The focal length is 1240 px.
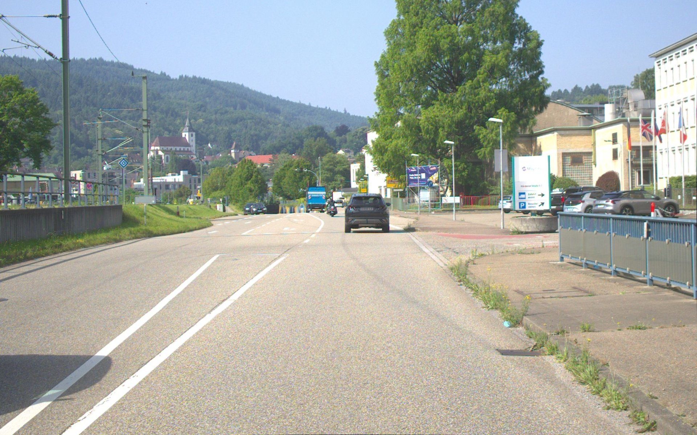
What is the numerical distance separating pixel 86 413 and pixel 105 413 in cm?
14

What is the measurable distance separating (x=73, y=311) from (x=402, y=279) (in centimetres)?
837

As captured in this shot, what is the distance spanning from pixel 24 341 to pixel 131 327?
5.77 feet

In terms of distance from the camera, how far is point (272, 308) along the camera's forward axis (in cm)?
1755

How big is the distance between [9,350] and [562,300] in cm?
795

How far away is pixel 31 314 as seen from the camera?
1665cm

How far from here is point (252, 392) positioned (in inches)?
395

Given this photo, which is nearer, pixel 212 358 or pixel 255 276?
pixel 212 358

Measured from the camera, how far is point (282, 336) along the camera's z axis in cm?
1411

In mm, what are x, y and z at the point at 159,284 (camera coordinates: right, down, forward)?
(-3322, 1262, 22180)

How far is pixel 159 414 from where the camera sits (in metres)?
8.96

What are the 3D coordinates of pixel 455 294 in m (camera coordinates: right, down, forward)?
(1.78, 1.32, 20.15)

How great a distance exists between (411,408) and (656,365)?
8.47 ft

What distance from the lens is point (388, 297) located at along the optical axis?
1963 centimetres

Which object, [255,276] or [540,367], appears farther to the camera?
[255,276]

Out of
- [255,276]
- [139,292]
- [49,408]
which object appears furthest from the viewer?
[255,276]

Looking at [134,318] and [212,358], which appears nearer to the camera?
[212,358]

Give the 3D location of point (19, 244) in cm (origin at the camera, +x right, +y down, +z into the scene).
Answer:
(-821, 79, 3124)

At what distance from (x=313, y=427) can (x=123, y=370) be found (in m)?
3.21

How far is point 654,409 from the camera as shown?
28.5 ft

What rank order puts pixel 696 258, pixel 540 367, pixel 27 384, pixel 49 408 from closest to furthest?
pixel 49 408
pixel 27 384
pixel 540 367
pixel 696 258

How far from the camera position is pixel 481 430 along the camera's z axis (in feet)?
27.8

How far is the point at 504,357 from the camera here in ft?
40.5
